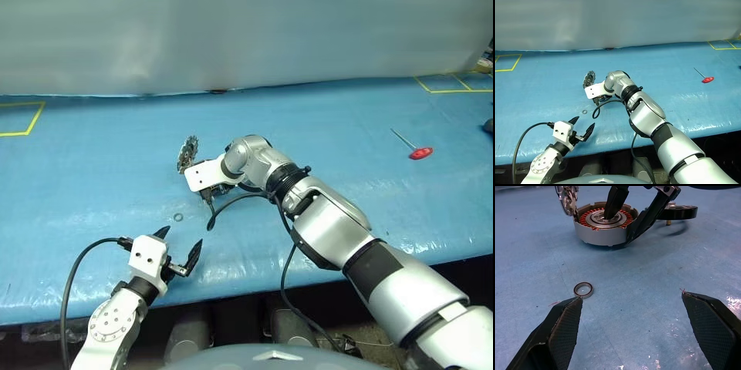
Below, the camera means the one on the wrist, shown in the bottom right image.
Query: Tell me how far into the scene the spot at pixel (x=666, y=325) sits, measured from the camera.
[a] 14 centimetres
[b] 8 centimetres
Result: a
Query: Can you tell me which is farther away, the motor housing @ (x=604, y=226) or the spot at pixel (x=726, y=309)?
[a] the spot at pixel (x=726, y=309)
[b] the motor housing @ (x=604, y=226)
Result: b
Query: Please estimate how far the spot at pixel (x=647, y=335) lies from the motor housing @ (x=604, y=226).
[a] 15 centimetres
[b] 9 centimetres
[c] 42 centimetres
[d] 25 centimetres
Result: a
